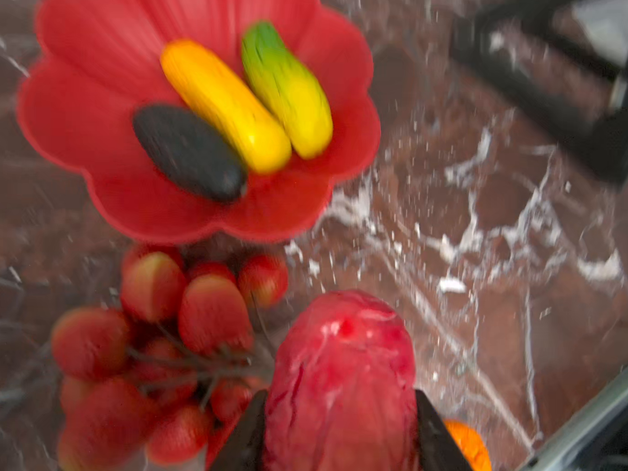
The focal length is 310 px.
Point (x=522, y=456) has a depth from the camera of 25.3 centimetres.
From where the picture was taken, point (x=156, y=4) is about 27.5 centimetres away.
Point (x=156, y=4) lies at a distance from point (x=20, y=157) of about 15.8 centimetres.
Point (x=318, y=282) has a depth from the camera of 26.6 centimetres.
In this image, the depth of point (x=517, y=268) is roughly 29.9 centimetres.
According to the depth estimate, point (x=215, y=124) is 24.9 centimetres from the camera.
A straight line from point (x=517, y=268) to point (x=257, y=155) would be 27.4 centimetres long.
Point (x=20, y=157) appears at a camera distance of 25.7 centimetres.
